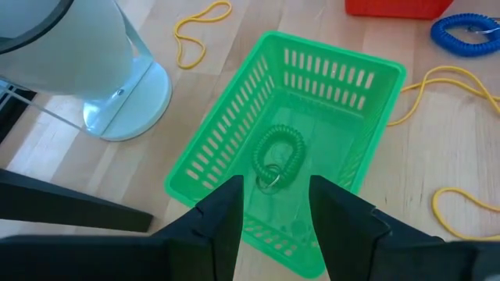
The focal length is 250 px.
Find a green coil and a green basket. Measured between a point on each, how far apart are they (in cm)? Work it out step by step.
Green coil: pixel (278, 156), depth ≈ 21.8 cm
Green basket: pixel (313, 101), depth ≈ 23.7 cm
Gap in the image plane ≈ 6.1 cm
Depth gap = 23.7 - 21.8 = 1.9 cm
Distance = sqrt(gap in the image plane^2 + depth gap^2) = sqrt(6.1^2 + 1.9^2) = 6.4 cm
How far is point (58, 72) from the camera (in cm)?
16.4
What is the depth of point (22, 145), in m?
0.289
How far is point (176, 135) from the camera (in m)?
0.254
